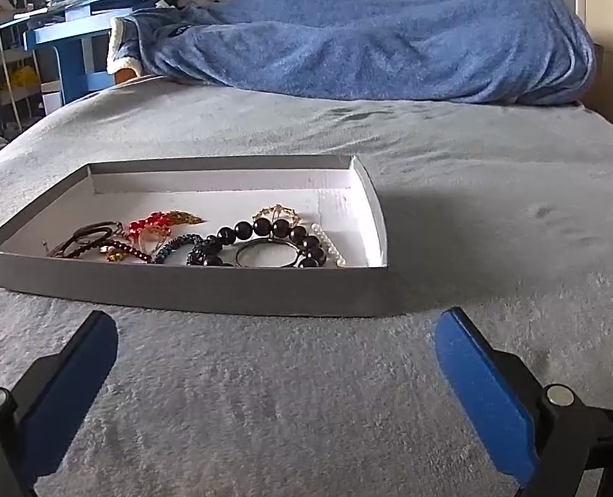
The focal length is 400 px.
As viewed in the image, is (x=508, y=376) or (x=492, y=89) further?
(x=492, y=89)

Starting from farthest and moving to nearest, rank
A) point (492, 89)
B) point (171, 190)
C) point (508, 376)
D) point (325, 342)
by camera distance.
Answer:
point (492, 89) > point (171, 190) > point (325, 342) > point (508, 376)

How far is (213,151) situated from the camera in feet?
1.72

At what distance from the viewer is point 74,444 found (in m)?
0.15

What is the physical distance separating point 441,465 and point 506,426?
3.76 inches

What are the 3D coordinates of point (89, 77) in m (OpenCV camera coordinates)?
(-1.122, -0.872, 1.696)

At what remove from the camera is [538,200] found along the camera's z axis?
0.38 metres

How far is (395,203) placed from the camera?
0.38 metres

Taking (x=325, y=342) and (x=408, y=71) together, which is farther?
(x=408, y=71)

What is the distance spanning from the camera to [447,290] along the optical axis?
0.26 meters

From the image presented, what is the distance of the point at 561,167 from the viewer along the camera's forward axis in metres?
0.47

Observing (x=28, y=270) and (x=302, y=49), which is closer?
(x=28, y=270)

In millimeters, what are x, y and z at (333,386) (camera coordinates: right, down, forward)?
(14, 70, 192)

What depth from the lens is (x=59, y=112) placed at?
665mm

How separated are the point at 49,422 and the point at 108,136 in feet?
2.10

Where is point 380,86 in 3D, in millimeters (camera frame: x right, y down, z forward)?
(189, -394, 910)

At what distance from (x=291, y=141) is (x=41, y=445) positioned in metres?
0.53

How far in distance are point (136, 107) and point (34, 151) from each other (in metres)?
0.31

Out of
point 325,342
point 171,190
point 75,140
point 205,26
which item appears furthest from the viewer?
point 205,26

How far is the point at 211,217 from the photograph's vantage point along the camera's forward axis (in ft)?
1.13

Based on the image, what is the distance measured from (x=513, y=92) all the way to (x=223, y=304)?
2.966ft

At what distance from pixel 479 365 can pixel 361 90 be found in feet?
3.07

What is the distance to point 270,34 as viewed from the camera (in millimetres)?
983
